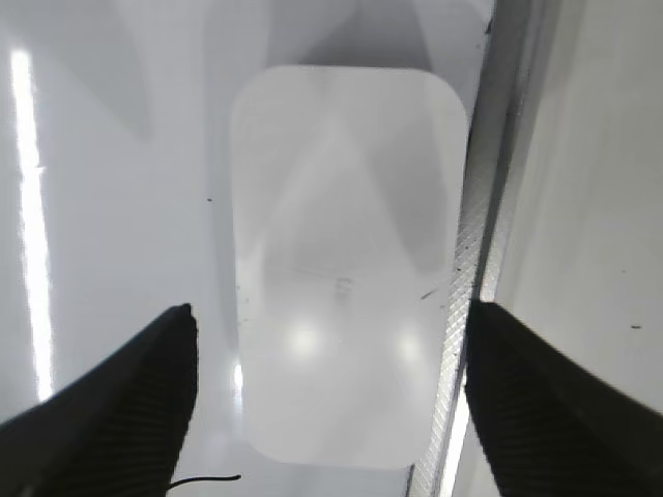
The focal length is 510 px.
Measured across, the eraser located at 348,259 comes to 5.8 centimetres.
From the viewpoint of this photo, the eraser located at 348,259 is 13.6 centimetres away.
